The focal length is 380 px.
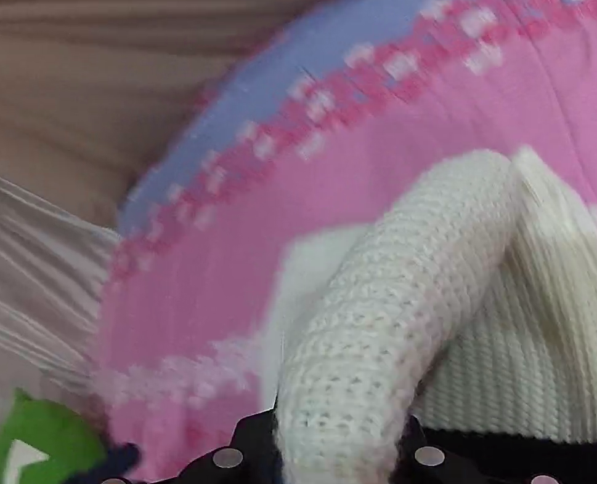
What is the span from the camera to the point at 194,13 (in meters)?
0.535

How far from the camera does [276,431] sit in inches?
3.33

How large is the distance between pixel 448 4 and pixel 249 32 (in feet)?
1.329

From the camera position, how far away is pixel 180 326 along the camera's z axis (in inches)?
17.96

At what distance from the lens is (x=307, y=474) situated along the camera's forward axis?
0.235 feet

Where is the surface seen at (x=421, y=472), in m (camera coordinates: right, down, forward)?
(0.026, 0.049, 0.069)

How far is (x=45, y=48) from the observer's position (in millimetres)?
520

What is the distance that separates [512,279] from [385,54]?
299 mm

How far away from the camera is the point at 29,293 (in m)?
0.683

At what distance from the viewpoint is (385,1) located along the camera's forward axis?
0.392 meters

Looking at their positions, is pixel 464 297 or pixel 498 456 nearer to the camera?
pixel 464 297

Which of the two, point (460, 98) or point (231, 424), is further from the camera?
point (231, 424)

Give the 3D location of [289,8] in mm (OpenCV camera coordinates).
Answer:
(-23, -399, 562)

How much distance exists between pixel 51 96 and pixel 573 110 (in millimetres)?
833

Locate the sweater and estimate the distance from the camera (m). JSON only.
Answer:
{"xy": [387, 321], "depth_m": 0.087}

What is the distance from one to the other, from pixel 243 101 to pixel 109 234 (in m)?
0.530

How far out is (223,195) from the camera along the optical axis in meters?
0.488
